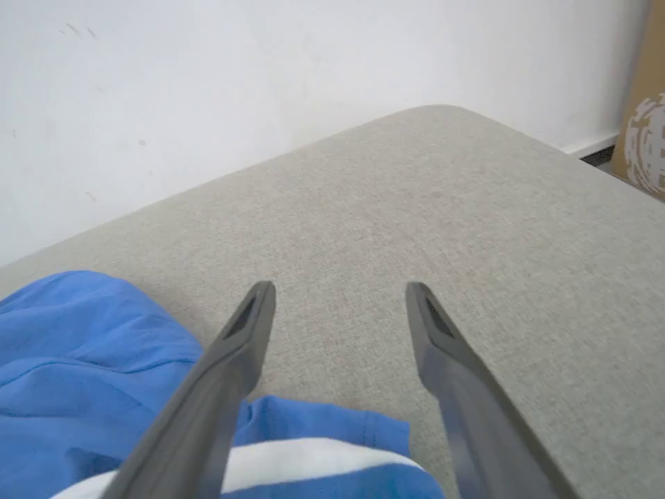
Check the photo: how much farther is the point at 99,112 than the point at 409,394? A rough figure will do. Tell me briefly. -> Approximately 13in.
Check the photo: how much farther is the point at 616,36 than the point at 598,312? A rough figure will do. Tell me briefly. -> Approximately 17in.
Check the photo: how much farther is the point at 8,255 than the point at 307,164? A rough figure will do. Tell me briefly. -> Approximately 8in.
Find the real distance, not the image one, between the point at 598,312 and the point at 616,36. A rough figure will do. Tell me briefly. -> Roughly 29in.
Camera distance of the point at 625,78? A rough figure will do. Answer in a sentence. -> Its depth is about 27in.
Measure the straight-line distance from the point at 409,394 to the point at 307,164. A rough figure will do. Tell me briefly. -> Close to 11in.
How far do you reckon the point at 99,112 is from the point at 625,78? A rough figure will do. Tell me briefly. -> 39in or so.
